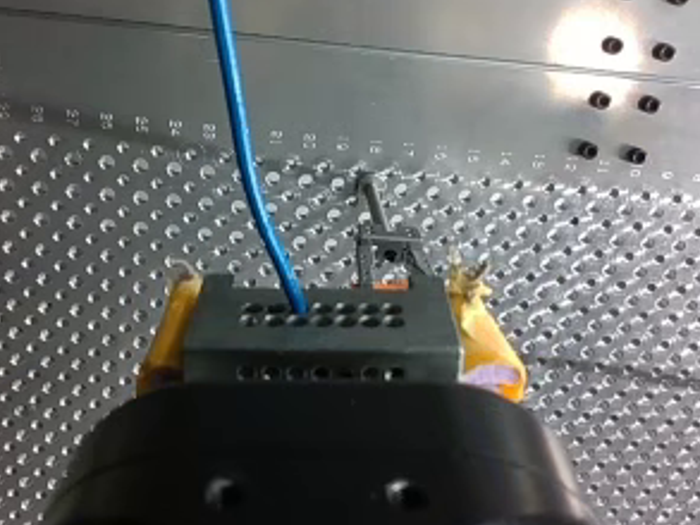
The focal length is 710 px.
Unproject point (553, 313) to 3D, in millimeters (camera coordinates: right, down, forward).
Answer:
(135, 34, 482)

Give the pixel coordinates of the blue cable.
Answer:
(242, 122)

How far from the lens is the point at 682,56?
0.424 metres

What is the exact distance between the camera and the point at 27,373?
1.562 feet

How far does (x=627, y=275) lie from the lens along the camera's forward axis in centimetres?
47.5

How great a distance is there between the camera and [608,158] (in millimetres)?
444

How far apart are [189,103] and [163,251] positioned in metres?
0.096

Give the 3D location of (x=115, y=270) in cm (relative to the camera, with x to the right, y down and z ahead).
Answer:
(-15.0, 0.5, 45.2)

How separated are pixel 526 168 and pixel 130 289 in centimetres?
26.2

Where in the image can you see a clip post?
(385, 249)

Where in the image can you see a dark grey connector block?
(318,332)

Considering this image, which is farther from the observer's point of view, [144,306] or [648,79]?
[144,306]

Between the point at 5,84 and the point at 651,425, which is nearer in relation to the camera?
the point at 5,84

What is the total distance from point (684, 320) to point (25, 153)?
43.6cm

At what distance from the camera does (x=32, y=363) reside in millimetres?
474

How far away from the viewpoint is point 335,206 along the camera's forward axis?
0.446 m

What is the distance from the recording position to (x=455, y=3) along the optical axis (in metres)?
0.405

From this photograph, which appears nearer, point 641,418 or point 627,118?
point 627,118

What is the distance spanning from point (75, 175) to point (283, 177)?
0.413ft

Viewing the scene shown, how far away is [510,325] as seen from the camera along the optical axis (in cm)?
48.4
